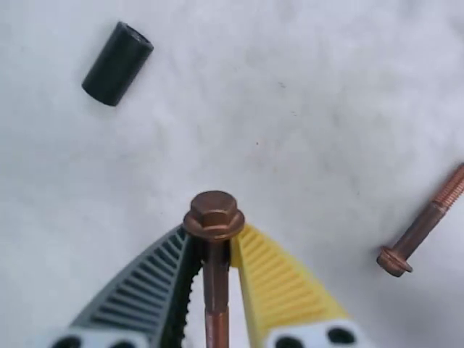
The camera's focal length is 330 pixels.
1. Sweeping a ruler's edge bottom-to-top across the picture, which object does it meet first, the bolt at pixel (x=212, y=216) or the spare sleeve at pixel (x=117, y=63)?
the bolt
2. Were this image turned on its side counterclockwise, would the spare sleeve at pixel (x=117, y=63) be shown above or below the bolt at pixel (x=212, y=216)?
below
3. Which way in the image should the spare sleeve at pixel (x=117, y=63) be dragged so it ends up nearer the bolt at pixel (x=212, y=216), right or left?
right
